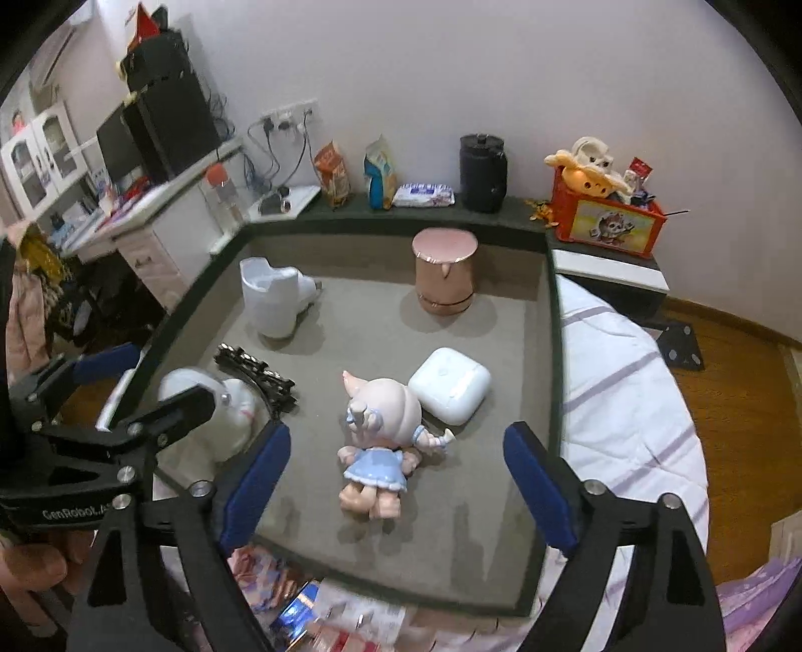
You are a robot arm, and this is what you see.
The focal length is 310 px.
(1) Considering the location of the case at (450, 385), what displacement along the camera's left/right, up/down and forward/back would the doll at (381, 442) need to reach it?
Solution: right: 0.038 metres / up: 0.026 metres / forward: 0.021 metres
(2) Is the case at (450, 385) narrower than a width of 0.03 metres? (yes/no)
Solution: no
